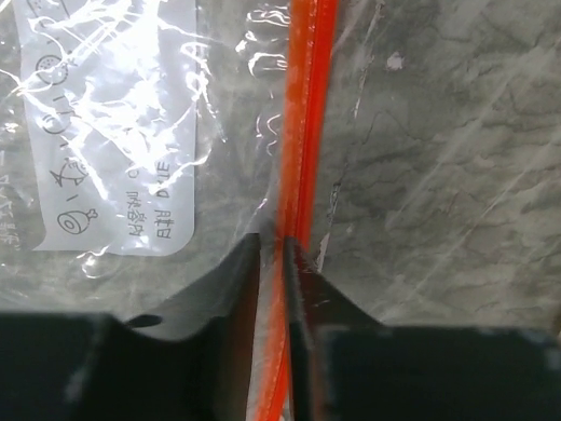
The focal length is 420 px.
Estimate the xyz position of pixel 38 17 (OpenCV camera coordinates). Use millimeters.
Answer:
(-70, -56, 120)

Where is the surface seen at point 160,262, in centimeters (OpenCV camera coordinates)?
(-4.6, 2.0, 16.2)

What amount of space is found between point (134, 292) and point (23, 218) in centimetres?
4.8

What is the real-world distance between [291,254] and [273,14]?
2.77 inches

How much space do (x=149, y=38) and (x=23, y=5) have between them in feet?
0.12

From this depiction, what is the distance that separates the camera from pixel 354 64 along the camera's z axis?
0.13 meters

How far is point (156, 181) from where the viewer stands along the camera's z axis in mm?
146

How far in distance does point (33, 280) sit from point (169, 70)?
3.89 inches

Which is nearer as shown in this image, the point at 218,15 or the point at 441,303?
the point at 218,15

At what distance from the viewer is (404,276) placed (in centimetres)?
16.9

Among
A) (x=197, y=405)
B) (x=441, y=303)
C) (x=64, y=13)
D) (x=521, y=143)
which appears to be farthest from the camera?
(x=441, y=303)

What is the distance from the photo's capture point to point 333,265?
165mm

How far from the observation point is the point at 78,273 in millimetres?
163

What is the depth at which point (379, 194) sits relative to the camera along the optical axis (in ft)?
0.49

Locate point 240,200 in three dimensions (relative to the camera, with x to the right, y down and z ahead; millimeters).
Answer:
(-14, -4, 150)

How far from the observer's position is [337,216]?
155 mm

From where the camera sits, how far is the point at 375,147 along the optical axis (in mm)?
142

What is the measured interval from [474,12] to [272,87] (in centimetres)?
6.5

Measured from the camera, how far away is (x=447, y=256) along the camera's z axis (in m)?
0.17

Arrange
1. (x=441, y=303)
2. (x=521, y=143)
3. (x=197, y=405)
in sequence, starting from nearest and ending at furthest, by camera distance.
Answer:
(x=197, y=405)
(x=521, y=143)
(x=441, y=303)

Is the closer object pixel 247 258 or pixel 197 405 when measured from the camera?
pixel 197 405

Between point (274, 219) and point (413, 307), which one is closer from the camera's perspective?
point (274, 219)

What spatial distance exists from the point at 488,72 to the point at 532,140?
0.03 metres
